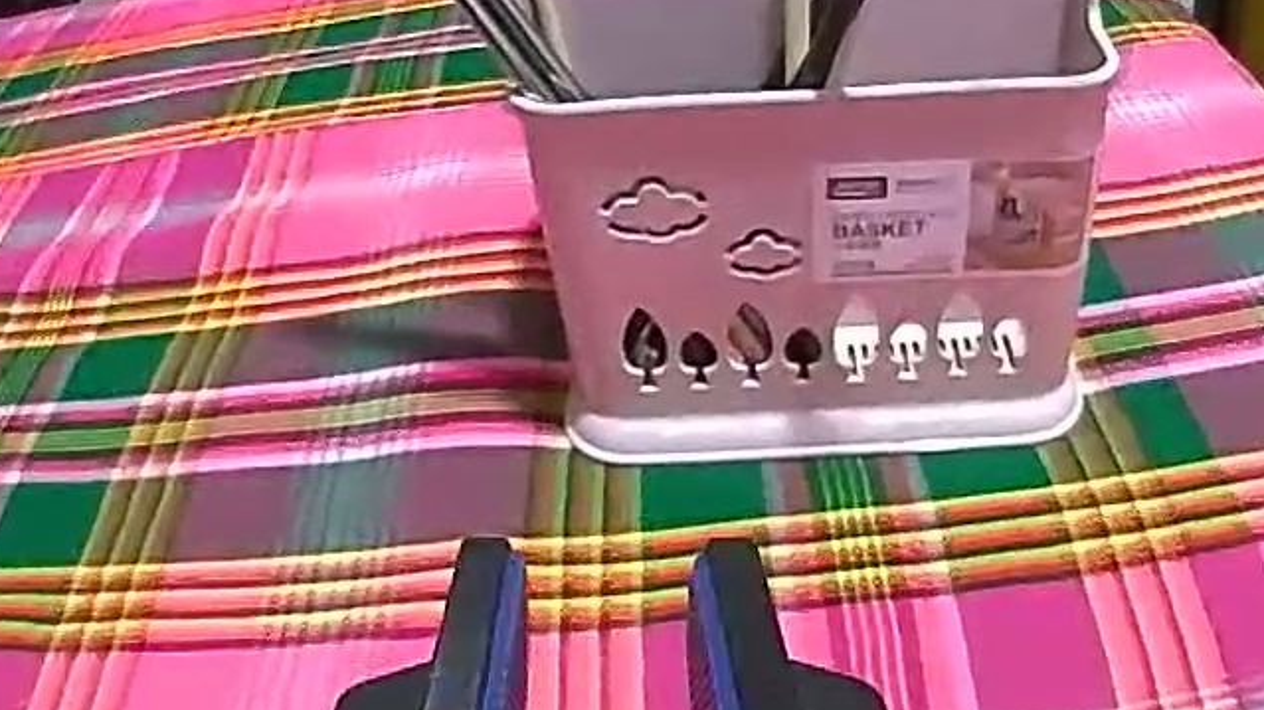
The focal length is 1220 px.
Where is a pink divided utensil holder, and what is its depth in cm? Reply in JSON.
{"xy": [861, 264], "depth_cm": 30.2}
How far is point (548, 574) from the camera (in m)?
0.308
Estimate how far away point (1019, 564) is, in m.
0.288
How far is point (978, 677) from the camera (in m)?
0.265
